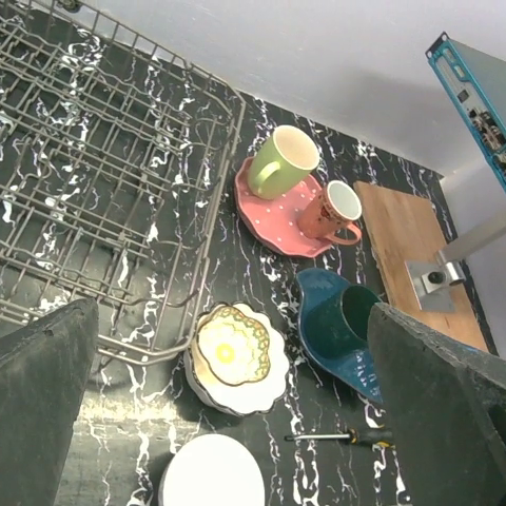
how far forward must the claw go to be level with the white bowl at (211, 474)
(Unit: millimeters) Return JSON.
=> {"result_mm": 41}
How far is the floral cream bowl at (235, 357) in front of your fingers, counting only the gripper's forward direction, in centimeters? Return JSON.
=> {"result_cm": 18.6}
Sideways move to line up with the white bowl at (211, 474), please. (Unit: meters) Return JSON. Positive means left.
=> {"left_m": 0.025}
